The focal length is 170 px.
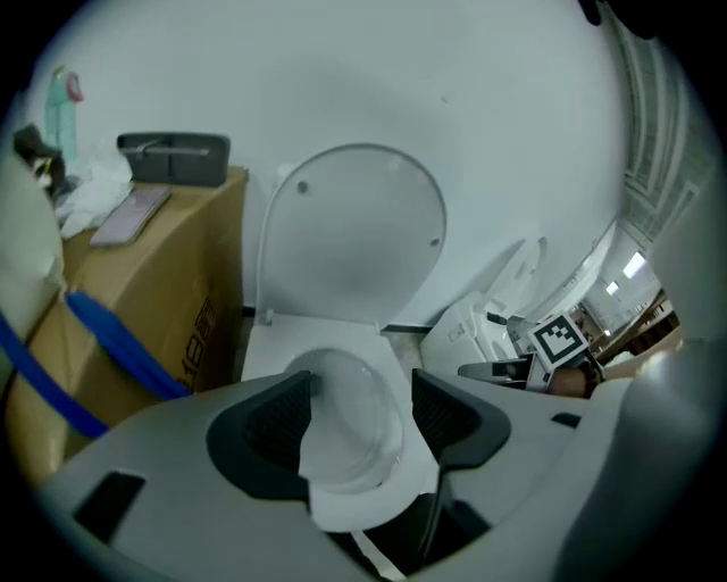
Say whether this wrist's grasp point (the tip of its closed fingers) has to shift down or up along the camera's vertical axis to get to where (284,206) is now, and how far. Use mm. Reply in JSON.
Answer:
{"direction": "up", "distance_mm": 180}

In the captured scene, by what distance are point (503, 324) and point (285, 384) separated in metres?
1.231

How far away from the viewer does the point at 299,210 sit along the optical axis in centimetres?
24.8

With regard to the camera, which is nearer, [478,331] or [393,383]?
[393,383]

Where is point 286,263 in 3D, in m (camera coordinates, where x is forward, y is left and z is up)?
(0.302, 0.141, 0.047)

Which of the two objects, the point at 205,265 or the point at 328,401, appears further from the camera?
the point at 328,401

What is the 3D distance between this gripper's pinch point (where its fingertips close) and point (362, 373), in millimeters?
414

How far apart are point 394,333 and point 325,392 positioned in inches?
28.44

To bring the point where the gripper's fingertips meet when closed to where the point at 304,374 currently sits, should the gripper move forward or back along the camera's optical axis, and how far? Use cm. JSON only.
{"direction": "back", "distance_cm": 2.4}

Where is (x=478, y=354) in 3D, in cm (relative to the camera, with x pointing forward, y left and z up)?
(73.7, -57.9, -32.8)

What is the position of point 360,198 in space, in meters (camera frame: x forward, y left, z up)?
(0.261, 0.004, 0.147)

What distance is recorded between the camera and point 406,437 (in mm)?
333

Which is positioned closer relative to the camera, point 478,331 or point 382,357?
point 382,357

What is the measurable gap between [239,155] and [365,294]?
1.591 feet

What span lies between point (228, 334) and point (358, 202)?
0.571 meters

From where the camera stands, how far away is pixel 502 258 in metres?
0.807

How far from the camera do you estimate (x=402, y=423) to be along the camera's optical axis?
13.97 inches

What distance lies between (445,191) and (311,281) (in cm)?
51.7

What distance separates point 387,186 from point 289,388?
296mm

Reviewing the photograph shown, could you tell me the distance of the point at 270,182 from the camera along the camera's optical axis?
387mm

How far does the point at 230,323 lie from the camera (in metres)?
0.489

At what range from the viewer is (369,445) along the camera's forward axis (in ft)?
1.161

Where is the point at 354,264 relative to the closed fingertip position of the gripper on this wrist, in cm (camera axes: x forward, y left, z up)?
(23.3, 2.4, 10.3)

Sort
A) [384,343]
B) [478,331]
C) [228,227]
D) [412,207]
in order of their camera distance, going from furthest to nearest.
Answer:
[478,331] → [384,343] → [228,227] → [412,207]

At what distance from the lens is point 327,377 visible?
1.740 feet

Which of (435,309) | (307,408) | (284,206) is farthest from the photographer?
(435,309)

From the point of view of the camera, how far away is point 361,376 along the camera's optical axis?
47.3 centimetres
